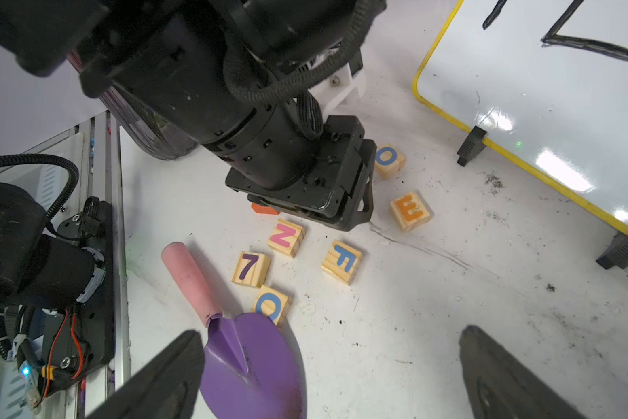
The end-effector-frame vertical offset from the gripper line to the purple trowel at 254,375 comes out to 5.3 inches down.
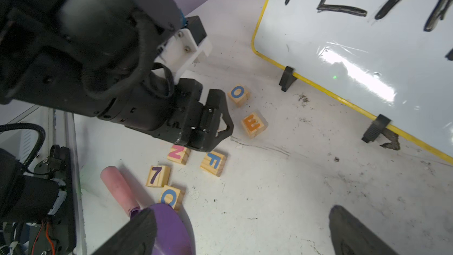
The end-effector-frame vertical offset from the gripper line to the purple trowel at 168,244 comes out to 6.1 inches down.
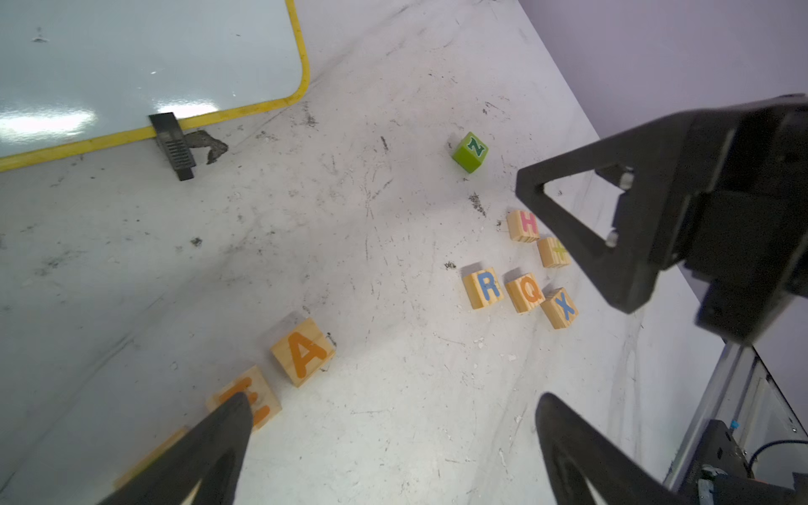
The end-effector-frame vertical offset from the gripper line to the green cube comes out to 1.5 inches up.
